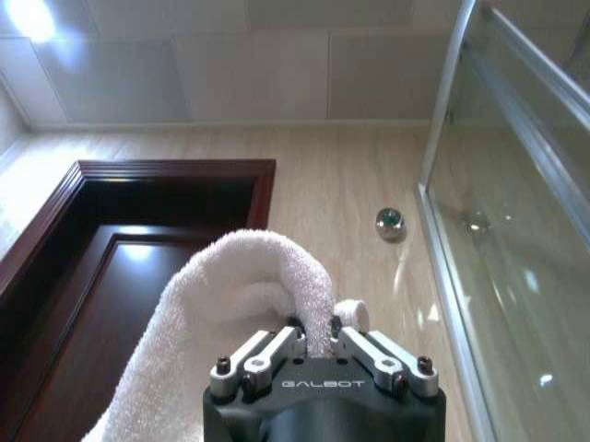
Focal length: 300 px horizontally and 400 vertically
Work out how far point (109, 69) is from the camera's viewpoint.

Around 50.8in.

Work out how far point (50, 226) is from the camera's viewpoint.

Around 41.5in.

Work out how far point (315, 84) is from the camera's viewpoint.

Around 49.7in.

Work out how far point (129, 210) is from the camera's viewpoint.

Around 48.7in.

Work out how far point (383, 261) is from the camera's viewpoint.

Around 36.5in.

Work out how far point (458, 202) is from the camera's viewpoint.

Around 33.1in.

